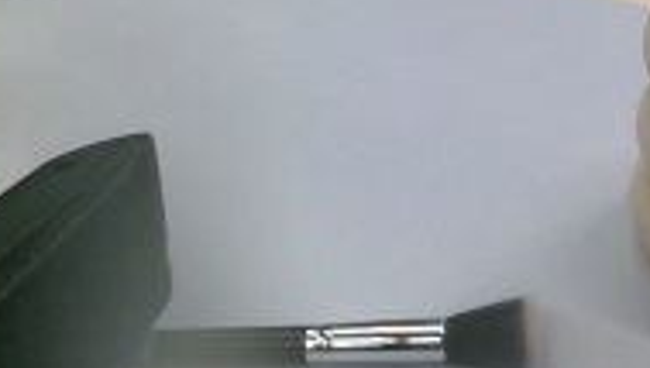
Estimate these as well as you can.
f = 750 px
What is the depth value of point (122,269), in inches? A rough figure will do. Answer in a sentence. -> The range from the camera to point (122,269) is 3 inches.
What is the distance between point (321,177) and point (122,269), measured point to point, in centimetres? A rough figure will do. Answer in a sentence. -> The distance of point (321,177) from point (122,269) is about 26 centimetres.
